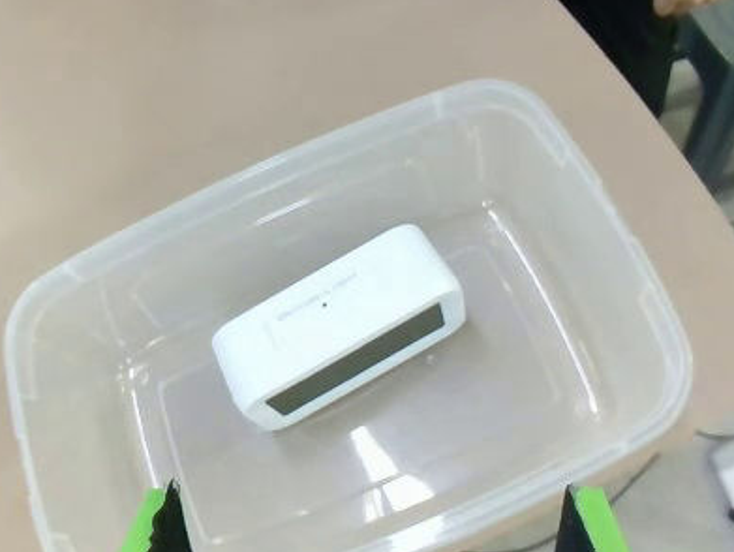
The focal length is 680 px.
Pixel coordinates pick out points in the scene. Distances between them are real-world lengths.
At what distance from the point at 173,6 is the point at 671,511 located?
3.822 ft

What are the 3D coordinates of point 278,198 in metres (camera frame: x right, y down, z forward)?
(-0.048, -0.043, 0.373)

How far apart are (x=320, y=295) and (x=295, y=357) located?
3.5 cm

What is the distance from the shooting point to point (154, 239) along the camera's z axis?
364mm

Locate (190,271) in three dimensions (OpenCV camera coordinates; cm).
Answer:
(-10.5, -0.3, 39.9)

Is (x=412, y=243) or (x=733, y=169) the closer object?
(x=412, y=243)

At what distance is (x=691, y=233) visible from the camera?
0.411 metres

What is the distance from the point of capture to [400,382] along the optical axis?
407 millimetres

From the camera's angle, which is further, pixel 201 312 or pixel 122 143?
pixel 122 143

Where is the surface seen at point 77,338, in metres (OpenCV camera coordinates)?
(-0.180, 0.038, 0.398)

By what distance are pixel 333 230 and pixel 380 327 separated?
0.093 m

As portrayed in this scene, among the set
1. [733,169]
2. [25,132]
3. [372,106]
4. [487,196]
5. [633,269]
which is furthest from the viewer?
[733,169]

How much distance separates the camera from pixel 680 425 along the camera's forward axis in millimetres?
366

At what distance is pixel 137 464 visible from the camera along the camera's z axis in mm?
414

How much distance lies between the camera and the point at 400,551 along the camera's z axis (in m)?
0.272

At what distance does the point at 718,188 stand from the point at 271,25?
1.147 metres

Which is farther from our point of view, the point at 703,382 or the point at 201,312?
the point at 201,312

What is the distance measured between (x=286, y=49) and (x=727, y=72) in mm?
859

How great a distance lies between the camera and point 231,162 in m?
0.492

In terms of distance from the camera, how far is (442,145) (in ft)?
1.254

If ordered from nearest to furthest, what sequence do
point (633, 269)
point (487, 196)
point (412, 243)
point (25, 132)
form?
point (633, 269)
point (412, 243)
point (487, 196)
point (25, 132)

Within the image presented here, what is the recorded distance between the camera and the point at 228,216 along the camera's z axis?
0.372 meters

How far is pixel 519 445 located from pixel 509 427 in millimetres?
12
